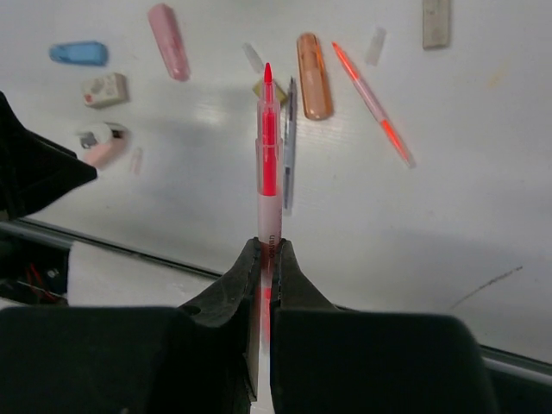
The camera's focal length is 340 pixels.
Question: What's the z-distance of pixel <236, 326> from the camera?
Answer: About 6.1cm.

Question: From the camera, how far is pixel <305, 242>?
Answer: About 37.3cm.

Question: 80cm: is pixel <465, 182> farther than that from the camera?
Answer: No.

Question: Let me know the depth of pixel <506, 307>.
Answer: About 32.1cm.

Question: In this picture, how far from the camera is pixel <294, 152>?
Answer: About 36.4cm.

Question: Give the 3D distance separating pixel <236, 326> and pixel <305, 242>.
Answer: About 31.4cm.

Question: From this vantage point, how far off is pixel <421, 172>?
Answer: About 32.9cm.

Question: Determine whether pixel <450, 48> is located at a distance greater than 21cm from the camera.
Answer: Yes.

